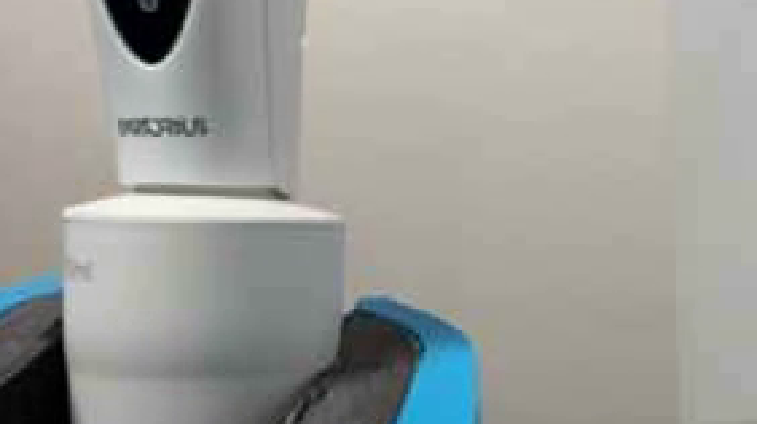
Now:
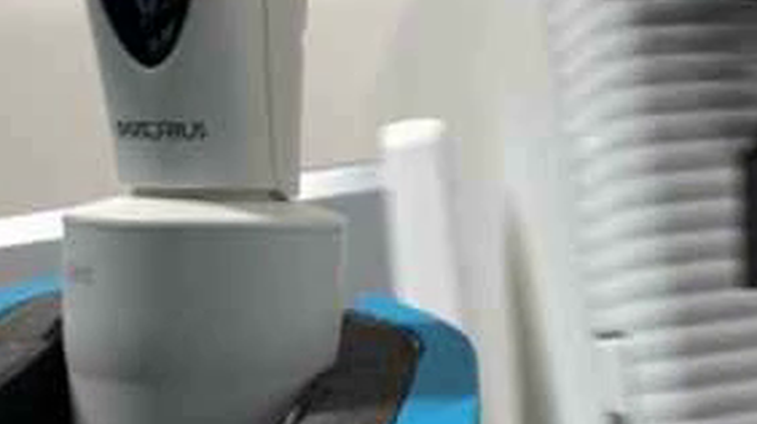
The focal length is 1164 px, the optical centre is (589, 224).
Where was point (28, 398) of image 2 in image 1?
on the gripper
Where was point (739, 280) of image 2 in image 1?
out of view
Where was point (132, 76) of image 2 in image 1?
moved
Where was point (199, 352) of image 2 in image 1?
moved
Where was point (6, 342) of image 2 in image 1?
on the gripper
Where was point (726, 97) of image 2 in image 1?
out of view
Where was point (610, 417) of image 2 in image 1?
out of view
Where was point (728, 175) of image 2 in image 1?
out of view
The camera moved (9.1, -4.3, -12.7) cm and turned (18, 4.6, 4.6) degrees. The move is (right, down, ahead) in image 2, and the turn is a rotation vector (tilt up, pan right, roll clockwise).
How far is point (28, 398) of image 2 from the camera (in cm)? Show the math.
Match in image 1: it moves with the camera, so can't triangulate
Estimated depth ~ 10.8 cm
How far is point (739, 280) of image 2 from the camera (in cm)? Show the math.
Match in image 1: out of view, so can't triangulate
Estimated depth ~ 28.5 cm
